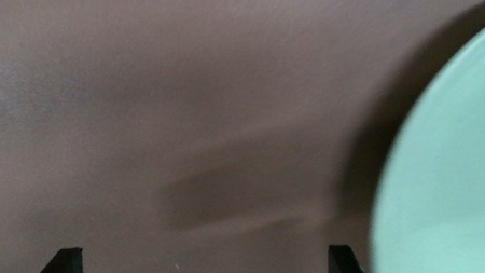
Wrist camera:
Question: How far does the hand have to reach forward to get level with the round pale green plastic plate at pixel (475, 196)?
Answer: 6 mm

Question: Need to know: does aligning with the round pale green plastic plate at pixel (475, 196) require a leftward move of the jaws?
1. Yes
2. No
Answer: 2.

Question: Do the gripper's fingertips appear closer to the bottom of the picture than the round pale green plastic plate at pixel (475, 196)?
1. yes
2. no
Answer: 1.

